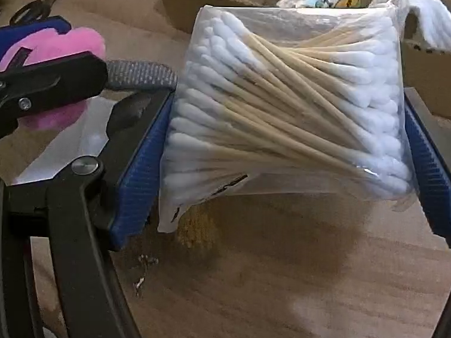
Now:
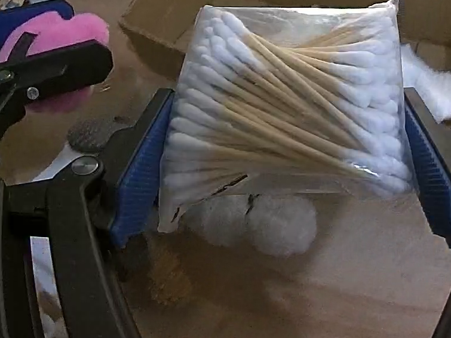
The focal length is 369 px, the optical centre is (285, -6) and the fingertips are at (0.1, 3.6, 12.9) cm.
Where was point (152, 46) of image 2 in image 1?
out of view
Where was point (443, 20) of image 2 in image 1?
out of view
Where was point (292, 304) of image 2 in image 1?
[317, 249]
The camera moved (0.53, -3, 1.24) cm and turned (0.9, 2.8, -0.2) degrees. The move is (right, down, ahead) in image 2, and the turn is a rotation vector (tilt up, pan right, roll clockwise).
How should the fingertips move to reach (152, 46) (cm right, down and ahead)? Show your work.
In image 1: out of view, so can't triangulate
Depth by eye ≈ 24.1 cm
Right of the camera ≈ -9.2 cm
Down from the camera ≈ 3.5 cm
Offset = (right, down, depth) - fingertips = (-9.2, 3.5, 24.1) - (0.1, 3.6, 12.9) = (-9.3, -0.1, 11.2) cm
Between the fingers? no
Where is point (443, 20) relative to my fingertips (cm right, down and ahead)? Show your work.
In image 1: out of view, so can't triangulate
Depth by eye ≈ 26.4 cm
Right of the camera ≈ 12.1 cm
Down from the camera ≈ 1.9 cm
Offset = (right, down, depth) - fingertips = (12.1, 1.9, 26.4) - (0.1, 3.6, 12.9) = (12.0, -1.7, 13.5) cm
Between the fingers? no
